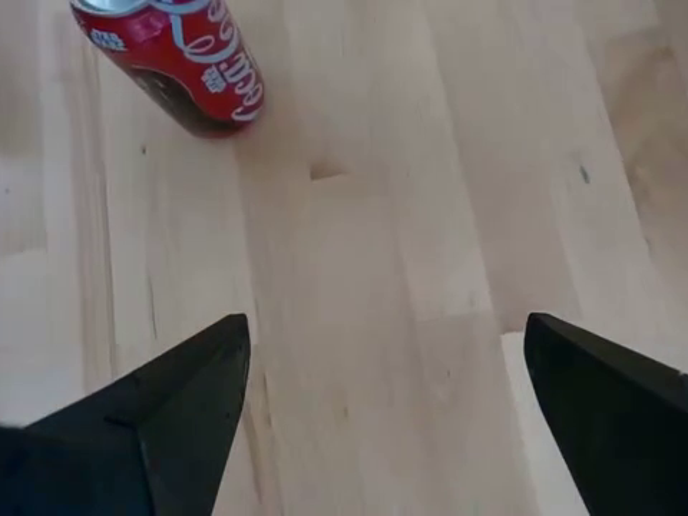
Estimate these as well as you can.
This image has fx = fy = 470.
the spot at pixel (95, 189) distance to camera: 31.9 cm
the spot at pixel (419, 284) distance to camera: 28.2 cm
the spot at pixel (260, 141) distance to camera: 31.0 cm
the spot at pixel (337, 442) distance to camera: 27.2 cm
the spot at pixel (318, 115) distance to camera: 30.8 cm
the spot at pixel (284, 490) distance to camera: 27.1 cm
